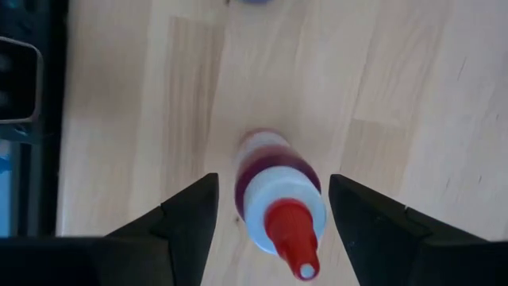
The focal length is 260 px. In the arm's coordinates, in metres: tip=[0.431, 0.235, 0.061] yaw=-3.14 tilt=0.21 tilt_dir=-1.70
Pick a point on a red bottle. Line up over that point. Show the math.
Red bottle: at (279, 198)
Spot straight below the gripper: (277, 185)
Gap right in the image ≈ -0.003 m
Gap up in the image ≈ 0.006 m (measured parallel to the ground, though from here the point appears below the landing spot)
Image right, in the arm's axes = (cos(yaw), sin(yaw)) = (cos(-3.14), sin(-3.14)) = (-1.000, -0.002)
Image up, in the arm's axes = (-sin(yaw), cos(yaw)) = (0.002, -1.000)
Move = gap right × image right + gap up × image up = -0.003 × (-1.000, -0.002) + 0.006 × (0.002, -1.000) = (0.003, -0.006) m
Goal = tip + move = (0.431, 0.235) + (0.003, -0.006) = (0.434, 0.229) m
Distance to move = √(0.003² + (-0.006)²) = 0.007 m
Lined up to begin with (within 0.02 m)? 0.007 < 0.02, so yes
